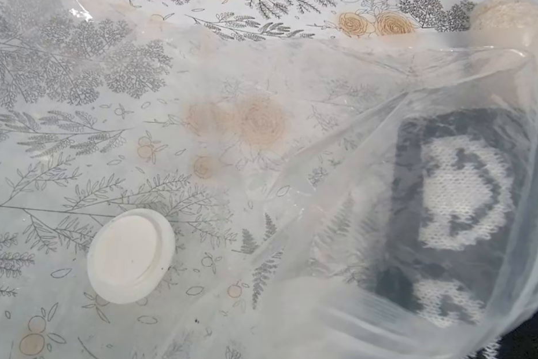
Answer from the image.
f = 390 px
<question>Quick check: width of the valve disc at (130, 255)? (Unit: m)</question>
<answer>Just about 0.048m.</answer>
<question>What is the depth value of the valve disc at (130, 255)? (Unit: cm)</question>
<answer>About 23.8cm from the camera.</answer>
